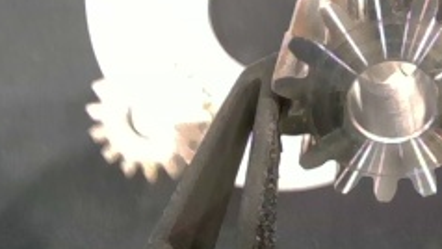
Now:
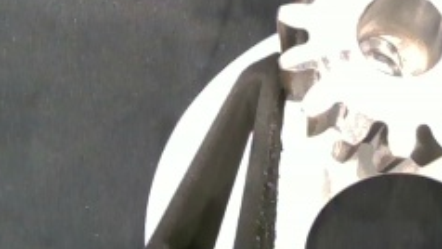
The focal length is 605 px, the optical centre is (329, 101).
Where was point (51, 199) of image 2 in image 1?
out of view
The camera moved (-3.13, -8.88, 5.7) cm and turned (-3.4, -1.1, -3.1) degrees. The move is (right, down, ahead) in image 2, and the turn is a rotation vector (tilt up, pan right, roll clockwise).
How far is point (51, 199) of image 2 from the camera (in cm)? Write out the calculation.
Same point in image 1: out of view, so can't triangulate
Estimated depth ≈ 17.0 cm
